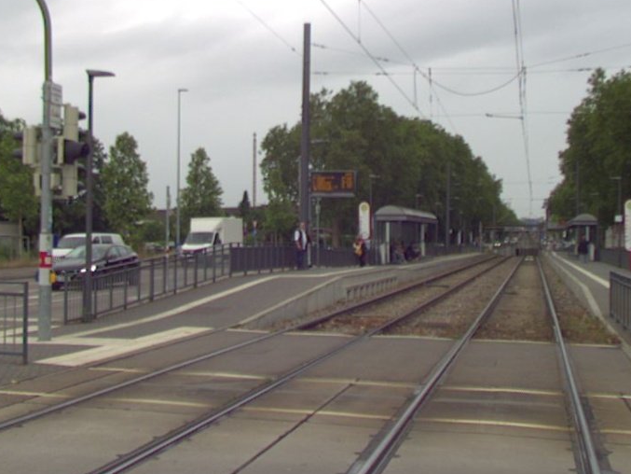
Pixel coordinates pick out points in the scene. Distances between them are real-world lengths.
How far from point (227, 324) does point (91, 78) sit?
511 centimetres

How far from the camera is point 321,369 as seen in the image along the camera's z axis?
11.5m

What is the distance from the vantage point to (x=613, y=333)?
16622mm

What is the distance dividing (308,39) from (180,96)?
36.2 metres

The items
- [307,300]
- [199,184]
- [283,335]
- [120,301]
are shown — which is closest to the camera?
[283,335]

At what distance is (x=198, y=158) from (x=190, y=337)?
59.4 metres

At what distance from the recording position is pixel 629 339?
48.6 feet

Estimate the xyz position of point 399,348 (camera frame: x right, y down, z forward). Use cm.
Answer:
(120, 158, 1376)

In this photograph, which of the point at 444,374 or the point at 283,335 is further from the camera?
the point at 283,335

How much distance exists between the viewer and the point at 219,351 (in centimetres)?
1317

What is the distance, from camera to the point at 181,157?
67.3m

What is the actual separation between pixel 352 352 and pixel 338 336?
106 inches

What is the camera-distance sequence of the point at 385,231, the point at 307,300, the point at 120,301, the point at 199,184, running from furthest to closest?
the point at 199,184 → the point at 385,231 → the point at 307,300 → the point at 120,301

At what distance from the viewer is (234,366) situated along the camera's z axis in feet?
37.8

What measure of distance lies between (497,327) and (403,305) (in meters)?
7.60

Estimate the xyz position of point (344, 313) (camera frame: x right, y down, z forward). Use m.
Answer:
(0.66, 1.81, 22.76)

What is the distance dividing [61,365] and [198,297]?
34.7 feet

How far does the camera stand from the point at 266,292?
22.6 meters

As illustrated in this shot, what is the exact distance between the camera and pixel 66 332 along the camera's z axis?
15749 mm

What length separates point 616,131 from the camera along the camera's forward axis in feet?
221

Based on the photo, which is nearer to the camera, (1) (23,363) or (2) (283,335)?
(1) (23,363)

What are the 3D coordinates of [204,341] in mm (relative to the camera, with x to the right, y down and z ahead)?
(-1734, 1576, 14286)

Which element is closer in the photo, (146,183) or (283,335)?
(283,335)
